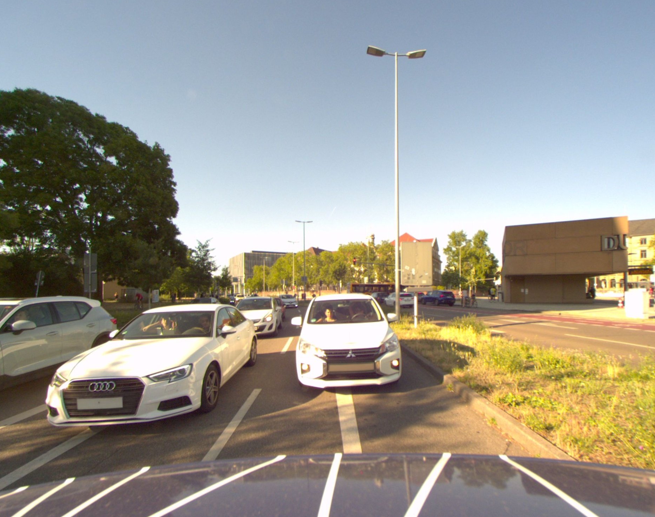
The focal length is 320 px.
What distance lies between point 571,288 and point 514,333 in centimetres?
2551

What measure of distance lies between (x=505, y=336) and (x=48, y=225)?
35684 millimetres

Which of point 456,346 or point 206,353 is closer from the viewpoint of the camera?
point 206,353

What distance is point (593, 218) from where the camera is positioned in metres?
27.4

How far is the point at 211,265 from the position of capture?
33153 mm

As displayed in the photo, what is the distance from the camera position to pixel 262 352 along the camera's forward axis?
904cm

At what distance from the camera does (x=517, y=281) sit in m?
32.7

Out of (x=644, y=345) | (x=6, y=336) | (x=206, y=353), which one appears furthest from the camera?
(x=644, y=345)

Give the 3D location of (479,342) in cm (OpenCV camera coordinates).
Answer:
(458, 252, 922)

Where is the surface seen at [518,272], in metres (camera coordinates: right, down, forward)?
(18.09, 1.37, 29.62)

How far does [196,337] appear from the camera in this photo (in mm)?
5556

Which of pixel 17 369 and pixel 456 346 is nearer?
pixel 17 369

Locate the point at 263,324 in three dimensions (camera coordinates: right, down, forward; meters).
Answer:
(-2.17, 2.32, 10.89)

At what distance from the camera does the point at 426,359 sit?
6.60m

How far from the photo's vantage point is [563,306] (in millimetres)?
26979

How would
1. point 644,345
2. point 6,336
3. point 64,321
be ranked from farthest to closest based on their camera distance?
point 644,345, point 64,321, point 6,336

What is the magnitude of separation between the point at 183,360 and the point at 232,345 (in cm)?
134

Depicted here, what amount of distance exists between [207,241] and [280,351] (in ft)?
89.3

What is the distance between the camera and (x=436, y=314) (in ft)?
70.2

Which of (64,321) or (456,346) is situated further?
(456,346)

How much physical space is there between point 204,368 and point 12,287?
138 feet

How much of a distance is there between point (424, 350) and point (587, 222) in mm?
28781

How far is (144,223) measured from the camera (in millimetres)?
32022
